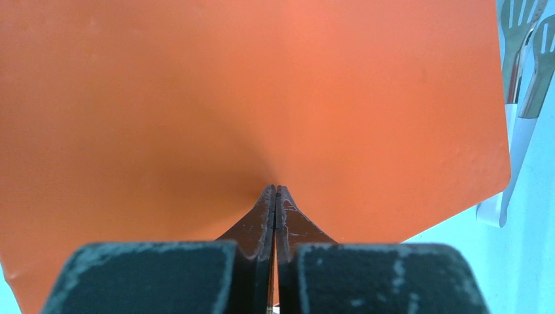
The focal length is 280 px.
| viewer distance to the surface at [385, 182] | 175 mm |
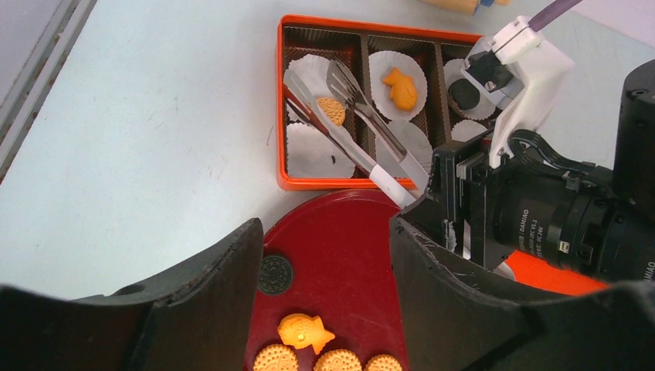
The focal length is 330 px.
| viewer distance to the surface at [70, 270] | 339 mm |
